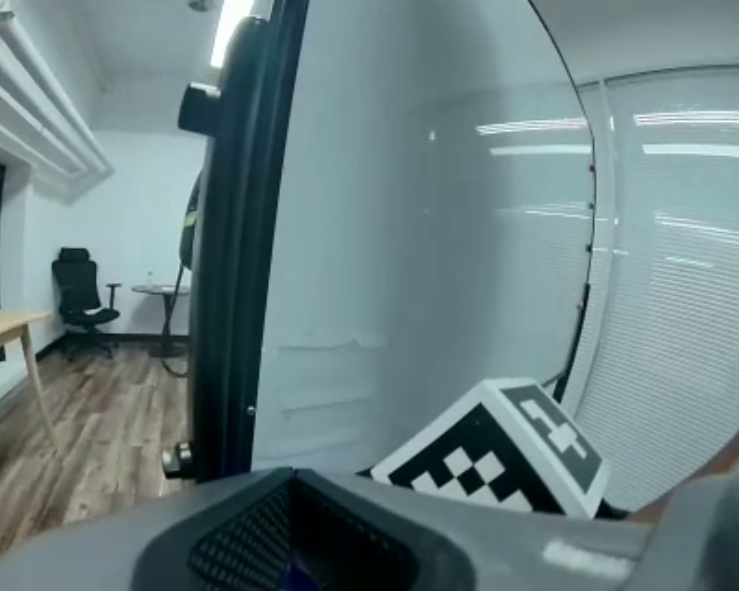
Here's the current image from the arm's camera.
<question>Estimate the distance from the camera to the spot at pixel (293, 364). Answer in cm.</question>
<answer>16.4 cm, roughly.</answer>
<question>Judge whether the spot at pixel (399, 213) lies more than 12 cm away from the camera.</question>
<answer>Yes</answer>
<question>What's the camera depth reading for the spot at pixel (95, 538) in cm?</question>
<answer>Maybe 2.9 cm.</answer>
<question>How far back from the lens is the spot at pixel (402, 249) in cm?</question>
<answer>The depth is 22.4 cm.</answer>
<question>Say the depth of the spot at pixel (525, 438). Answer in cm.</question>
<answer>That's 8.9 cm.</answer>
